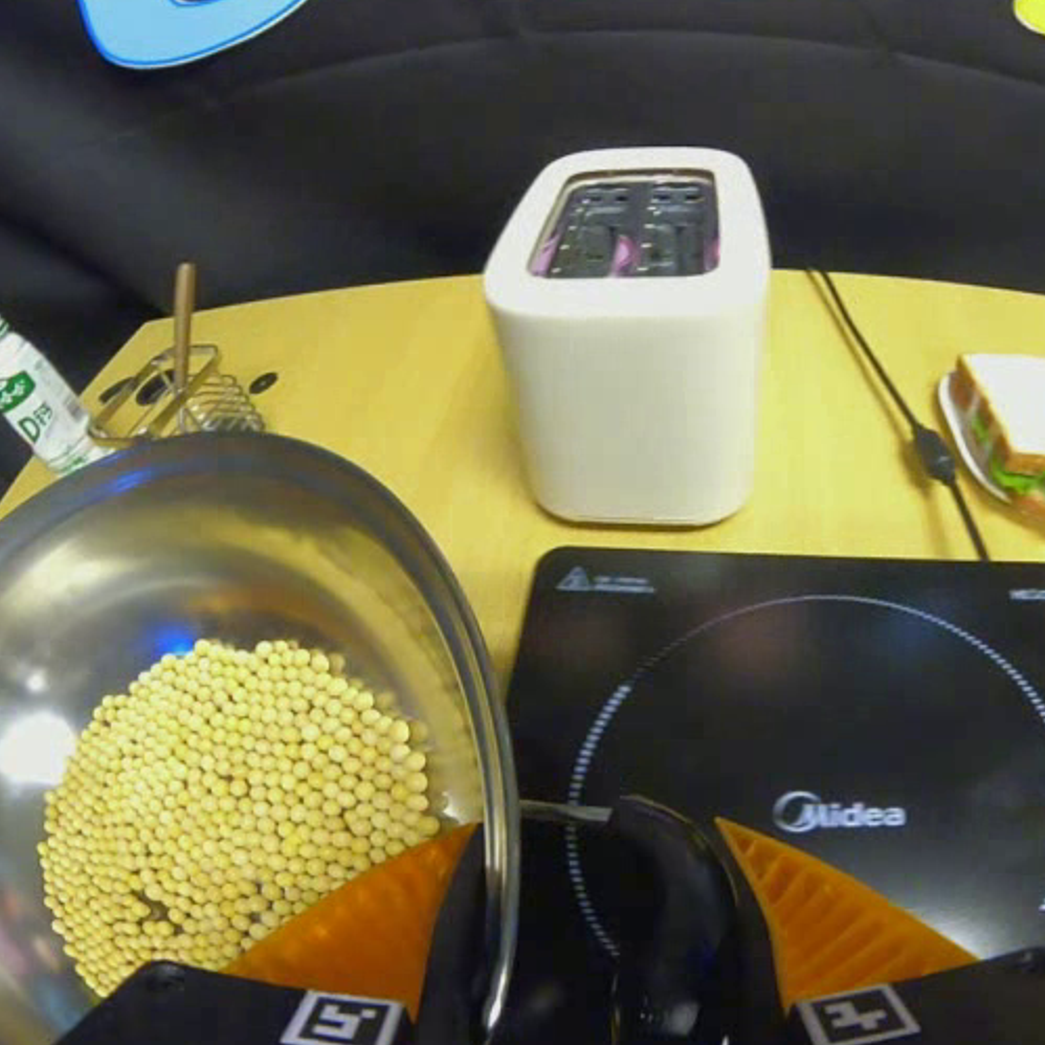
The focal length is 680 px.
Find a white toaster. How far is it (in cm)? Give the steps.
Location: (629, 273)
Edge pixels: (499, 337), (763, 337)
Size in pixels = 763 - 499 = 264 px
Real size: about 11.7 cm
Depth = focal length * real size / size in pixels = 680 * 11.7 / 264 = 30.1 cm
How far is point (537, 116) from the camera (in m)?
0.557
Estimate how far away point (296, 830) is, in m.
0.176
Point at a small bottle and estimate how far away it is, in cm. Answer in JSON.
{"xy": [24, 382], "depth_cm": 37.1}
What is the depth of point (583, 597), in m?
0.310
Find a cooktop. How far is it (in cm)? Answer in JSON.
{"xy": [851, 702], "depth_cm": 25.8}
